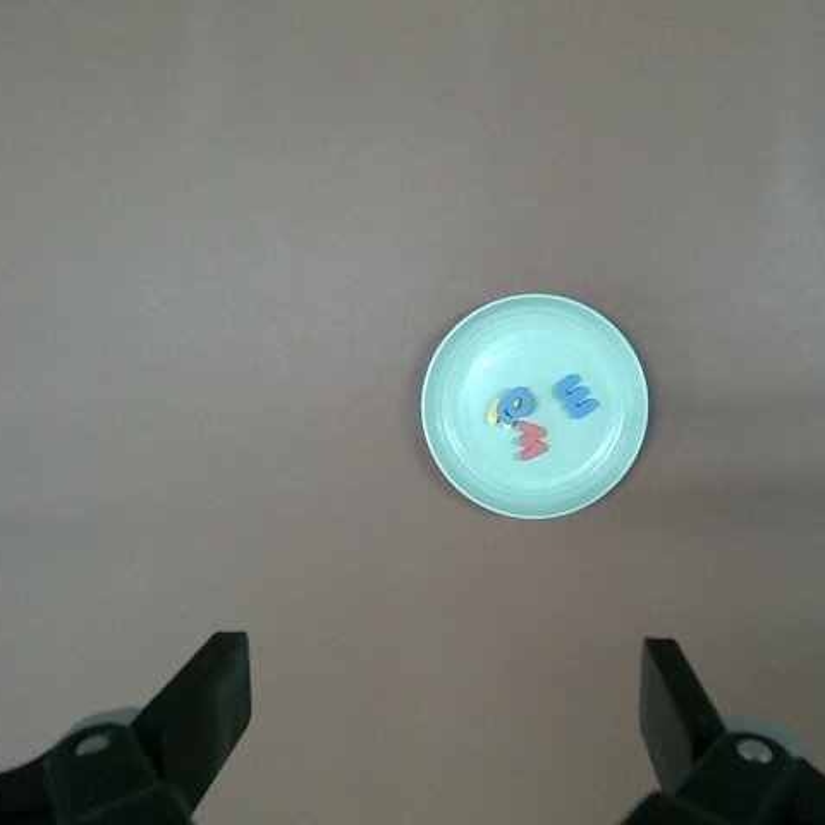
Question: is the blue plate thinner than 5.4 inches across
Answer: Nope

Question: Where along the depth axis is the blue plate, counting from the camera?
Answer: 23.7 inches

